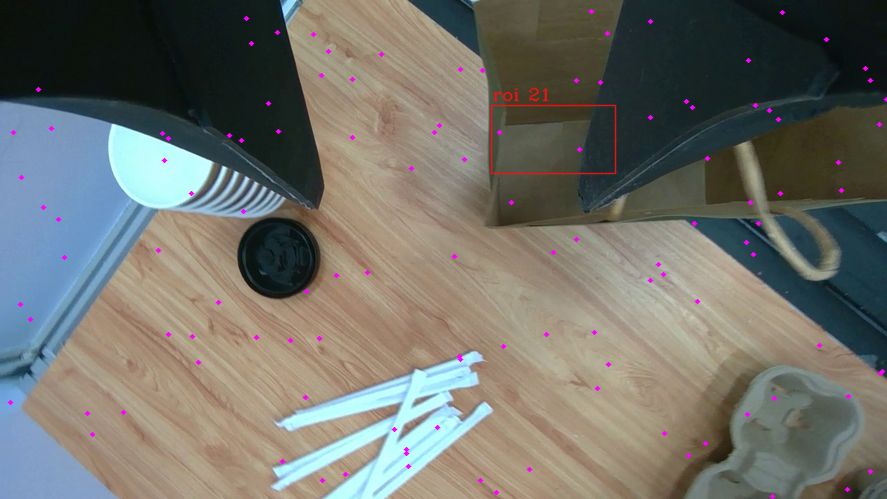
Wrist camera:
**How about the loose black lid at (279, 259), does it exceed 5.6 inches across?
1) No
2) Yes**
1

